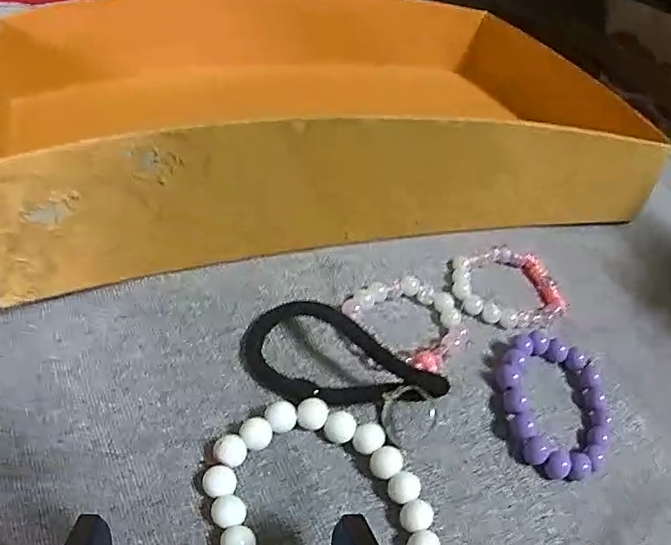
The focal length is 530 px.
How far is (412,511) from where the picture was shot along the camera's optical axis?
14.1 centimetres

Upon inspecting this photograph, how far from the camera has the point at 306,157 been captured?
184 mm

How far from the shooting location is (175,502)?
133 mm

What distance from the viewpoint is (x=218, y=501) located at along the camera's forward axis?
133mm

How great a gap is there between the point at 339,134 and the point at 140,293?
0.303 feet

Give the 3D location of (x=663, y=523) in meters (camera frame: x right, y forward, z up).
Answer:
(0.132, 0.160, -0.083)

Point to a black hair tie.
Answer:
(331, 352)

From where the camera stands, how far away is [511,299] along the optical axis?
225 millimetres

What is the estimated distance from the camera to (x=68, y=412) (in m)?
0.15

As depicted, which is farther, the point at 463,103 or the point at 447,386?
the point at 463,103

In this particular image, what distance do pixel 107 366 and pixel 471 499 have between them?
0.413ft

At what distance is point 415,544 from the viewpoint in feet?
0.44

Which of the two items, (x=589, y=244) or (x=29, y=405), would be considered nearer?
(x=29, y=405)

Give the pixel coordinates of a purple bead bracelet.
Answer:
[552,404]

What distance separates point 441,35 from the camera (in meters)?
0.40

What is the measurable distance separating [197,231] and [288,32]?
226 mm

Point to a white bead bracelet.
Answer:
[318, 503]

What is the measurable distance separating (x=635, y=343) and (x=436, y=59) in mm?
283

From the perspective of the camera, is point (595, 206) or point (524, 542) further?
point (595, 206)

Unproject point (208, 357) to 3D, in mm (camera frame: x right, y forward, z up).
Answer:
(-42, 172, -28)

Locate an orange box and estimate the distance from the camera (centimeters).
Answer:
(288, 196), 19.3 centimeters
